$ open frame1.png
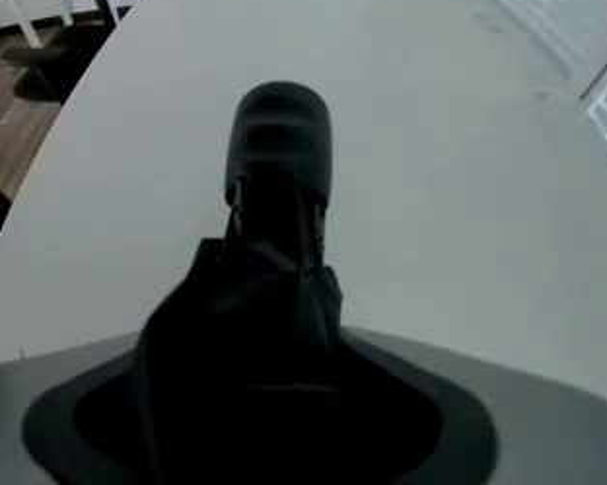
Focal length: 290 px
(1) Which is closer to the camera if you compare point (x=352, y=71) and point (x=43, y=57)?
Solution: point (x=352, y=71)
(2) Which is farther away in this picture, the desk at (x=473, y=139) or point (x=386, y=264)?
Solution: desk at (x=473, y=139)
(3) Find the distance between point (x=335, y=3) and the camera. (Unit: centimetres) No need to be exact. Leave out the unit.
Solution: 31
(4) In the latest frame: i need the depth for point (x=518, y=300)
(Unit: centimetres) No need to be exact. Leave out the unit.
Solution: 18
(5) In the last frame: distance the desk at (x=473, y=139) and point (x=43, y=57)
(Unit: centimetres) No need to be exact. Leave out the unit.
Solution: 100
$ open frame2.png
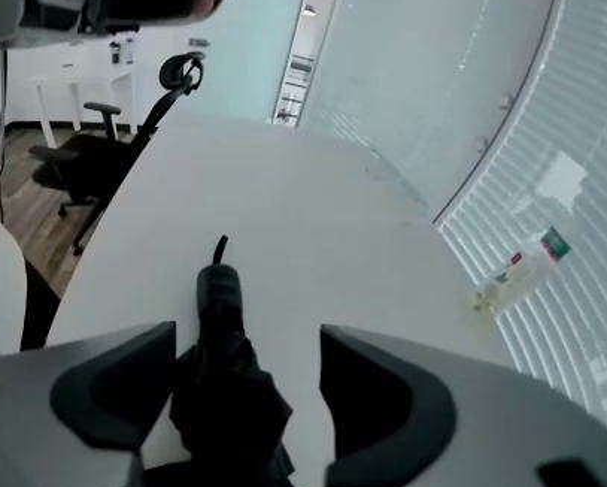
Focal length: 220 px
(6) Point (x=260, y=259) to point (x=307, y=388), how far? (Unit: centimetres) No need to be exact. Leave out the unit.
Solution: 15
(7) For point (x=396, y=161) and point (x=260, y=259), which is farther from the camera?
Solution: point (x=396, y=161)
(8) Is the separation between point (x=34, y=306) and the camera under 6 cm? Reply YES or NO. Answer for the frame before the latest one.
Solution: NO
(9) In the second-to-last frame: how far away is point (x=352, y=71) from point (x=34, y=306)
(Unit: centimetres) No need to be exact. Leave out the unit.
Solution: 31
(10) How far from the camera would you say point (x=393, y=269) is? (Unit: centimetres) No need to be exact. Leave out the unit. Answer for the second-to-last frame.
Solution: 18
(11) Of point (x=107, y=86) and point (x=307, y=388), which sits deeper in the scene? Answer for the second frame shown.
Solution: point (x=107, y=86)
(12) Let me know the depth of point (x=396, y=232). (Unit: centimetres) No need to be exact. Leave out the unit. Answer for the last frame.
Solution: 41
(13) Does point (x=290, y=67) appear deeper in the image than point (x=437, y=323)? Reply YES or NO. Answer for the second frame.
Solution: YES
